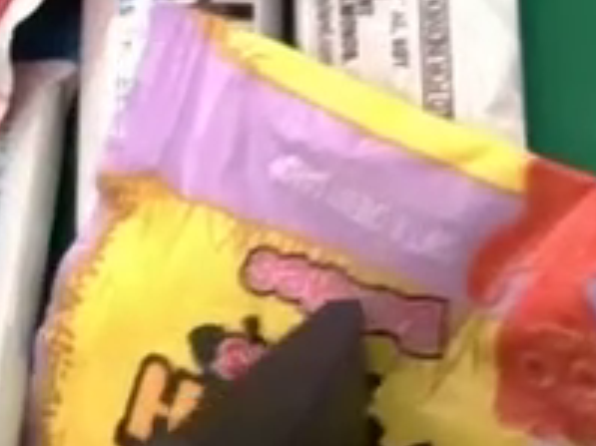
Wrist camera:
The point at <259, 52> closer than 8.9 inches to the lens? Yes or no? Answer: Yes
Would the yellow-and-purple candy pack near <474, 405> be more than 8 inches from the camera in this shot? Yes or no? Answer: No
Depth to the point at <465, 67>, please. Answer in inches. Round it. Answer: About 5 inches
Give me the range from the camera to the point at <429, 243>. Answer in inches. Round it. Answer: About 4 inches
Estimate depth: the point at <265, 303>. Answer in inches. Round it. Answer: About 4 inches
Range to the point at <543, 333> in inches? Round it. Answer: About 4 inches
